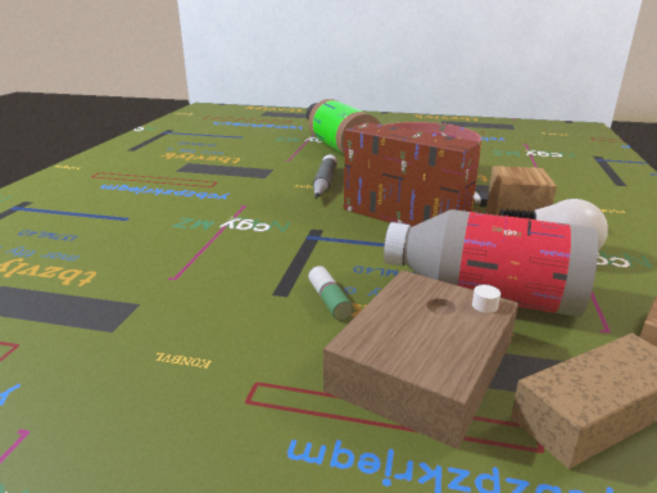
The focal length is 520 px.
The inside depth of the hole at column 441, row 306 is 0.5 centimetres.
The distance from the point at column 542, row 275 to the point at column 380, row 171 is 18.7 centimetres.
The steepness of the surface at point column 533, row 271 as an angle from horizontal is 72°.
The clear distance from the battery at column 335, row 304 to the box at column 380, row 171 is 11.8 centimetres.
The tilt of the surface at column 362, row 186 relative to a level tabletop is 90°.
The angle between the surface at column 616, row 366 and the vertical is 90°.
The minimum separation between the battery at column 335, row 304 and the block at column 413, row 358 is 2.0 centimetres.
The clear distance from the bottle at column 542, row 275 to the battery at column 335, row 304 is 3.8 centimetres.
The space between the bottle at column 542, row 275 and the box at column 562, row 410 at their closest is 3.3 centimetres.
